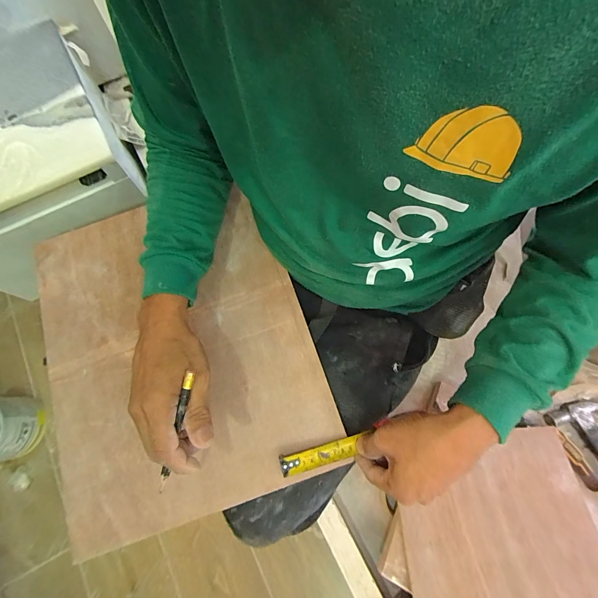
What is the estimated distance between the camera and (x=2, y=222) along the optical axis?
49.5 cm

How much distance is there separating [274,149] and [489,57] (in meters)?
0.170

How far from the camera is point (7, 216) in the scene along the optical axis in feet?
1.620

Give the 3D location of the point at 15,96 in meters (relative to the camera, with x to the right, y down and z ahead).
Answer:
(-0.497, -0.355, 0.545)

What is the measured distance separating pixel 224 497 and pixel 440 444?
267mm

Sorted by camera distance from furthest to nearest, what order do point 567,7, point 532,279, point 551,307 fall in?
1. point 532,279
2. point 551,307
3. point 567,7

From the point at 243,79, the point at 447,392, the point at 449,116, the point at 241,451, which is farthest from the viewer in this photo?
the point at 447,392

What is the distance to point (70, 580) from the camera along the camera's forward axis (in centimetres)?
80.2

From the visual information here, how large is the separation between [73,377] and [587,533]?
28.77 inches

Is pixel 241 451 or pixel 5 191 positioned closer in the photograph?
pixel 241 451

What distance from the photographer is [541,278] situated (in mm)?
312

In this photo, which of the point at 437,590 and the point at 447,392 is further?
the point at 447,392

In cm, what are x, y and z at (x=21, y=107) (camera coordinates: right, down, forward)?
(-48.0, -33.2, 53.9)

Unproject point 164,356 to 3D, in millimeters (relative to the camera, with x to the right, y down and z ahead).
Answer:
(-139, 60, 321)

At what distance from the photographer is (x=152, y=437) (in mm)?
294

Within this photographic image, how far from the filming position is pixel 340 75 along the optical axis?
0.639ft

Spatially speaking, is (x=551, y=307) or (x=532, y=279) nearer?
(x=551, y=307)

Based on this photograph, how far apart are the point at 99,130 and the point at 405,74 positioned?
546mm

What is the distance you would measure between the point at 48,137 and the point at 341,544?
0.792 m

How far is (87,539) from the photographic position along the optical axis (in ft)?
1.262

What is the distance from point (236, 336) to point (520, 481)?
0.458 m

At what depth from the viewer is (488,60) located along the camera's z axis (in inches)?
6.17

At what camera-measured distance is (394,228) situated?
294mm
